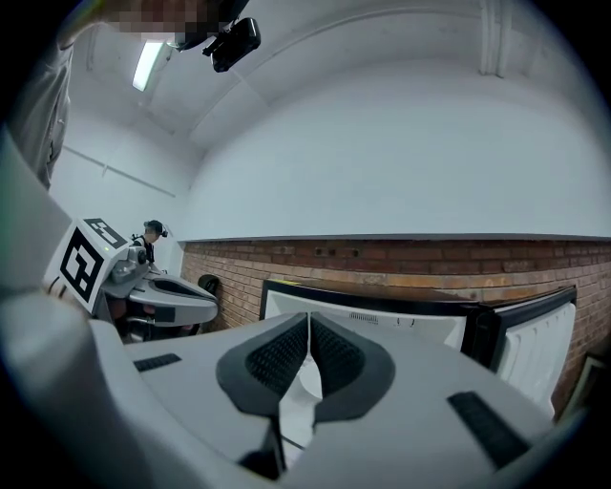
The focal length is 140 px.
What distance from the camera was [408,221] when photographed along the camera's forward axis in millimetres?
452

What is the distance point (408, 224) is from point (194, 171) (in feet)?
10.149

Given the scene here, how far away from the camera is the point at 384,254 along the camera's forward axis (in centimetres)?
58.7

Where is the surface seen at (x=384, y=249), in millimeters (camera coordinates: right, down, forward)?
(334, 28, 590)

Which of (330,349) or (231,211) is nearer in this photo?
(330,349)

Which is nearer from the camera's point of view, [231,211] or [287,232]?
[287,232]

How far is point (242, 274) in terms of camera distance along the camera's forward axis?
3.299 feet

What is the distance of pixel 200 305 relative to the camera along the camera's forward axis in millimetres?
130

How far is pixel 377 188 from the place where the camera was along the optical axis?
1.736ft

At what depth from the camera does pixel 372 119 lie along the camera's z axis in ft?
1.974

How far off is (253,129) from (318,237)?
4.830 ft

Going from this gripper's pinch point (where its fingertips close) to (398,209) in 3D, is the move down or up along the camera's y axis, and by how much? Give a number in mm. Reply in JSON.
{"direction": "up", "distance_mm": 177}

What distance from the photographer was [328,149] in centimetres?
69.2

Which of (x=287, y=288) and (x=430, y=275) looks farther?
(x=430, y=275)

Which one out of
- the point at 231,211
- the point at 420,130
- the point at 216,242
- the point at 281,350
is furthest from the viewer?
the point at 216,242

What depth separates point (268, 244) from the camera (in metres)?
0.938

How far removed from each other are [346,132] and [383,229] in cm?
58.7

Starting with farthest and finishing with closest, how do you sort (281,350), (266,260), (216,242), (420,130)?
1. (216,242)
2. (266,260)
3. (420,130)
4. (281,350)

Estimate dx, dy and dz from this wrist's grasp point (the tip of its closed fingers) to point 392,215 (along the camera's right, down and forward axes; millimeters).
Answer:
(318, -155, 376)

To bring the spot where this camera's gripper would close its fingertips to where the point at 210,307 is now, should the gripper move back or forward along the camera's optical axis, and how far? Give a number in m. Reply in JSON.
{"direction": "forward", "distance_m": 0.034}

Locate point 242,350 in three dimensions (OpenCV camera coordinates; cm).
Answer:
(-3.0, 5.0, 5.5)

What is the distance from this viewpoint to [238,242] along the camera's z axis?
112.5 cm

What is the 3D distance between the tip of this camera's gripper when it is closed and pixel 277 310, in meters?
0.258

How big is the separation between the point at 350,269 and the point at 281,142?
977mm

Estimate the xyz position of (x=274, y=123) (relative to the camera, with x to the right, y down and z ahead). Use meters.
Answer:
(-0.298, -1.070, 1.065)

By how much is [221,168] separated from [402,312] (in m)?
1.924

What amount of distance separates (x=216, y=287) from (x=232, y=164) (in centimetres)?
118.9
